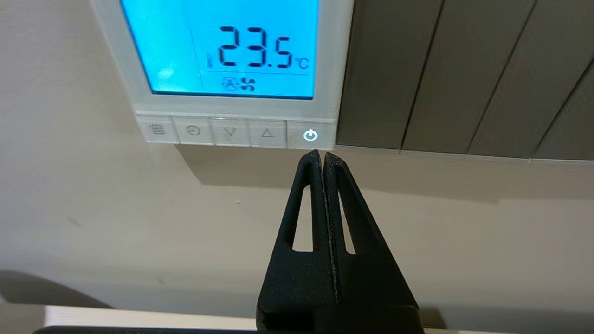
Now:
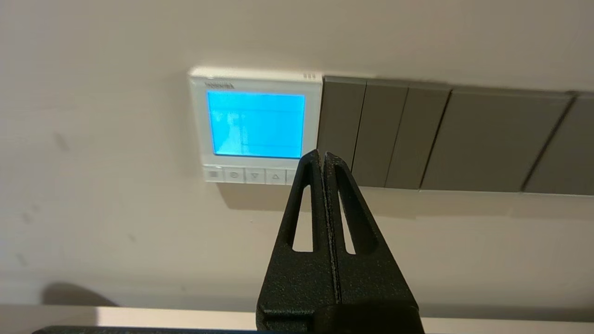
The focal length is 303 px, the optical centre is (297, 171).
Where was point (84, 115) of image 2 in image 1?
out of view
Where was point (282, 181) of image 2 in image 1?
[279, 141]
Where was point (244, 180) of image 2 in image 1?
[212, 139]
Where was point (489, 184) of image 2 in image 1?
out of view
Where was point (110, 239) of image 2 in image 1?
[46, 221]
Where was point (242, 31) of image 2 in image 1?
out of view
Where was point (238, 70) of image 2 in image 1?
out of view
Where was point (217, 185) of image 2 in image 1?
[175, 147]
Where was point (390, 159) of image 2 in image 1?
[486, 102]
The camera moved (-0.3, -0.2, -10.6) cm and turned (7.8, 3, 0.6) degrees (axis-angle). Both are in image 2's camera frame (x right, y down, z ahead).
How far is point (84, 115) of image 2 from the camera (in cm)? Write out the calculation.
Same point in image 1: out of view, so can't triangulate
Depth by eye ≈ 22.7 cm
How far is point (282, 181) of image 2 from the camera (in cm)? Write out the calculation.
Same point in image 1: (279, 141)
Lens distortion: small
With the camera's turn undone = (279, 141) rotated by (-7.8, -3, -0.6) degrees = (263, 183)
Disparity in x = 263 − 282 = -19 px
Pixels from centre = 263 − 297 = -34 px
Depth = (focal length × move right − pixels from centre × move ahead) ÷ disparity = (303 × (-0.3) − (-34) × (-10.6)) ÷ (-19) = (-90.9 − 360.4) ÷ (-19) = -451.3 ÷ (-19) = 23.8 cm
